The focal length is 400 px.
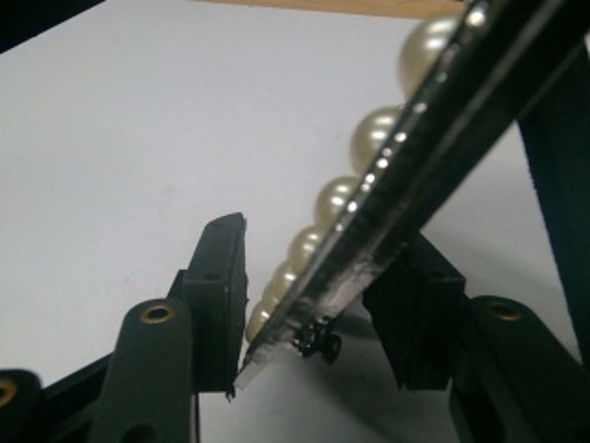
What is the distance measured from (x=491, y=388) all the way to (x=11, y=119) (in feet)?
1.171

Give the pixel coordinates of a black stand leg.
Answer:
(583, 202)

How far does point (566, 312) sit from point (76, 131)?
296 millimetres

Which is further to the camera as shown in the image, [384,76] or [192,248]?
[384,76]

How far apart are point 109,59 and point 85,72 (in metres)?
0.025

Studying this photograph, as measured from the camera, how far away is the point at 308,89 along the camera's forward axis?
276 millimetres

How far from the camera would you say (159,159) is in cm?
23.9

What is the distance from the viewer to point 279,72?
11.71 inches

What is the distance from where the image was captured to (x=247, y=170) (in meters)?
0.223

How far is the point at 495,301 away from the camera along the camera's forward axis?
73 mm

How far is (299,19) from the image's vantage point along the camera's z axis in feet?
1.193

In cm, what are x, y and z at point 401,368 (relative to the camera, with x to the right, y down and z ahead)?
(2.1, 2.9, 8.1)

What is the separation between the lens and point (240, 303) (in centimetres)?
8.7

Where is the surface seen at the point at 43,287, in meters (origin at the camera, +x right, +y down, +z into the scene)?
(-0.118, 0.031, 0.181)

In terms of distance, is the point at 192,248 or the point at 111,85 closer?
the point at 192,248

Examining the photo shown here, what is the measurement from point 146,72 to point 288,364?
27.5cm

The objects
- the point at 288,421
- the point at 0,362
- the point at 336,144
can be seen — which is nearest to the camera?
the point at 288,421

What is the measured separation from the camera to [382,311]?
0.300ft
